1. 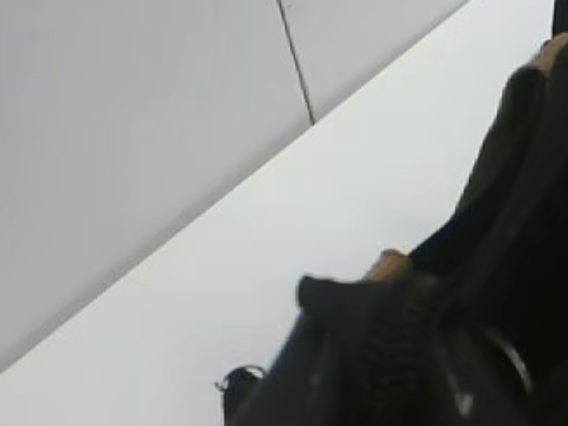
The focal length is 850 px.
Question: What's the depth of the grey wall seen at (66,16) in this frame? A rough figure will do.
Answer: 46 cm.

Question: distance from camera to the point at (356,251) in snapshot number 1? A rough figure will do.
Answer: 49 cm.

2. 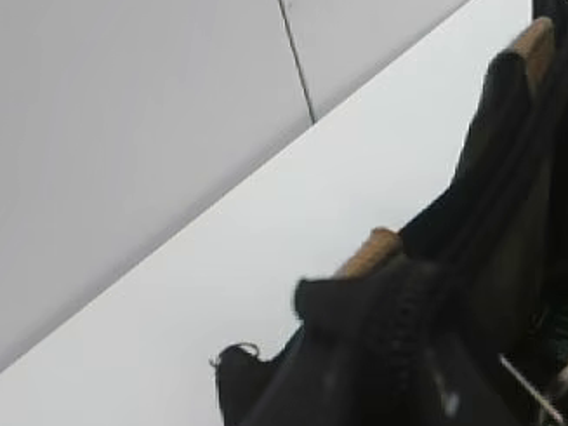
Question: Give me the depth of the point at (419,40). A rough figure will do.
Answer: 66 cm.

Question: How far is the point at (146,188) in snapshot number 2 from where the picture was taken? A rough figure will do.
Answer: 53 cm.

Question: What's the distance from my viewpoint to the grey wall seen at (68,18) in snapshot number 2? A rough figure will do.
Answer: 46 cm.

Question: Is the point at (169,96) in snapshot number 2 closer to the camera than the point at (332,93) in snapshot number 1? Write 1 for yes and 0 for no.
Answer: 1

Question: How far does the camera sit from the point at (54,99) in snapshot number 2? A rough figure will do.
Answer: 47 cm.

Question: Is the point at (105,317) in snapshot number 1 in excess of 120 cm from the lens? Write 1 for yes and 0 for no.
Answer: 0

